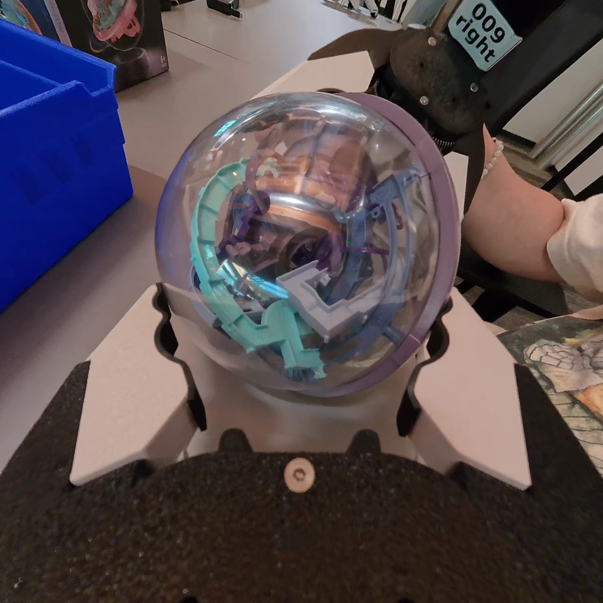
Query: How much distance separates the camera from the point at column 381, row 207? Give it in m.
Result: 0.100 m.
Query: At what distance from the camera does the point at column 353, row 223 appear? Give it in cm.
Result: 10.0 cm.
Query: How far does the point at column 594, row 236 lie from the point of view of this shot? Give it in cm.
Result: 26.5 cm.
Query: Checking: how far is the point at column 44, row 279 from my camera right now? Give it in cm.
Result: 19.2 cm.
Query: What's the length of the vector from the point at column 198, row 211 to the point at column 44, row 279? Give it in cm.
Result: 17.7 cm.
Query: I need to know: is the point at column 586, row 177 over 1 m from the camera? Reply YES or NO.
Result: YES.
